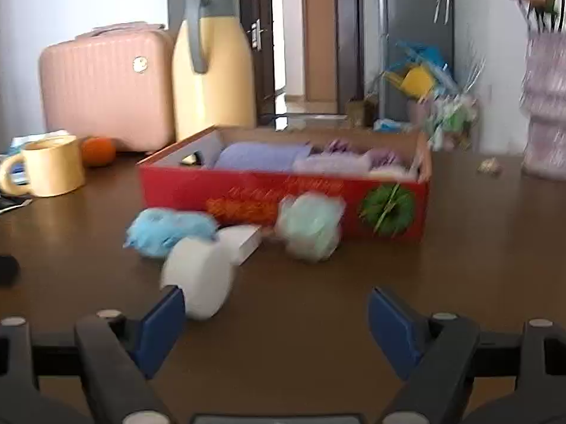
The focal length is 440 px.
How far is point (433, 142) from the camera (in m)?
2.206
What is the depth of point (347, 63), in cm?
466.9
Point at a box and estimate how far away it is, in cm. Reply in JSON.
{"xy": [235, 197], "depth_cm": 46.6}
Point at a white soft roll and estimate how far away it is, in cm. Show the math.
Position in the image: (199, 266)
Opposite edges: (190, 317), (203, 240)
Size in the image = √((203 − 190)² + (317 − 240)²) = 78 px
Actual size ≈ 5.9 cm
Depth = focal length × actual size / size in the image = 440 × 5.9 / 78 = 33.3 cm
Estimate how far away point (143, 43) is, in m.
0.723
